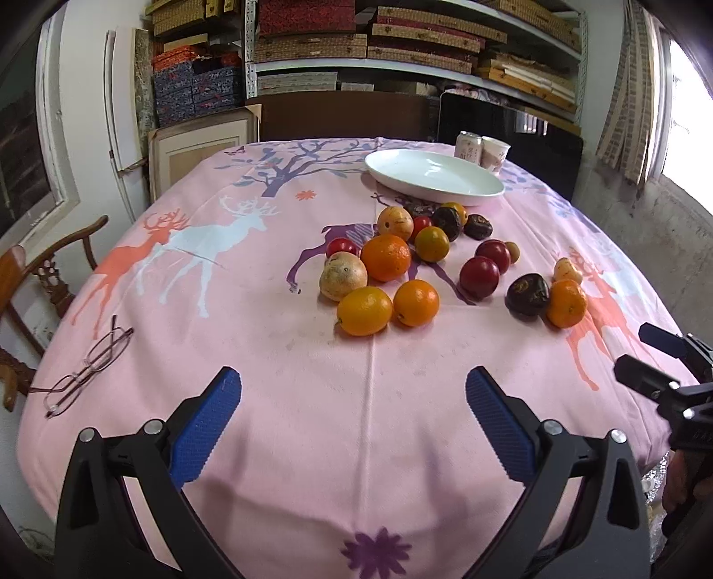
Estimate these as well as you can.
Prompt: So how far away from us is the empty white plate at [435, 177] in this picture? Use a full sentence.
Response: Measured from the camera, the empty white plate at [435, 177] is 0.484 meters away.

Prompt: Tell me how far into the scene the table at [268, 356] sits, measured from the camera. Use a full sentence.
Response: Judging by eye, the table at [268, 356] is 0.187 meters from the camera.

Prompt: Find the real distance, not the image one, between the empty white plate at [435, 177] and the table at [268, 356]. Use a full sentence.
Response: The distance from the empty white plate at [435, 177] to the table at [268, 356] is 0.460 meters.

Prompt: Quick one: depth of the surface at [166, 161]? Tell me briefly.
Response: The depth of the surface at [166, 161] is 1.064 meters.

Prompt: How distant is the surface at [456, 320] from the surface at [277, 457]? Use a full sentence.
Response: The 3D distance between the surface at [277, 457] and the surface at [456, 320] comes to 0.173 meters.

